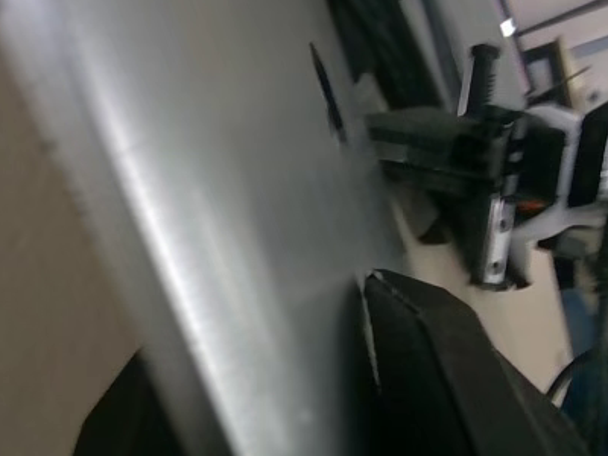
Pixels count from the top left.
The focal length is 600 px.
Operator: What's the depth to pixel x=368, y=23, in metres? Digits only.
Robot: 0.296
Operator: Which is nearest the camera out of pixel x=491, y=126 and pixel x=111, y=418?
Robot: pixel x=111, y=418
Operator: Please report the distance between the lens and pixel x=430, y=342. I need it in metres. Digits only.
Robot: 0.068
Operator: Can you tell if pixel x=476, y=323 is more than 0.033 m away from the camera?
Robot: yep
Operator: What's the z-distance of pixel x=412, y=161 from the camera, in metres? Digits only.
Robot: 0.275
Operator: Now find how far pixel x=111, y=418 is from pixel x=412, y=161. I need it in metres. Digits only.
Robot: 0.226
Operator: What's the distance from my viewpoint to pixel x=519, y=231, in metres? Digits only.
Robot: 0.281
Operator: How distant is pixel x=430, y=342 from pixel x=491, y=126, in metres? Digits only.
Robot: 0.214
